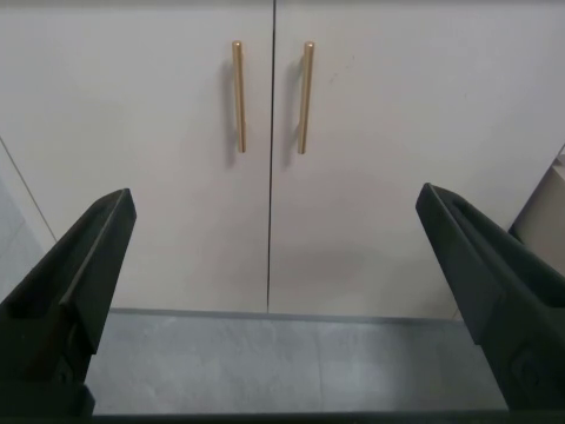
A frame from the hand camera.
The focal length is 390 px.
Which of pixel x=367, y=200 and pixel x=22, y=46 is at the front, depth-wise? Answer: pixel x=22, y=46
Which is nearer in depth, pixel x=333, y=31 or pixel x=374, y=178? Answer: pixel x=333, y=31
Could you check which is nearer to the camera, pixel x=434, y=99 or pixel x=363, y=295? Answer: pixel x=434, y=99
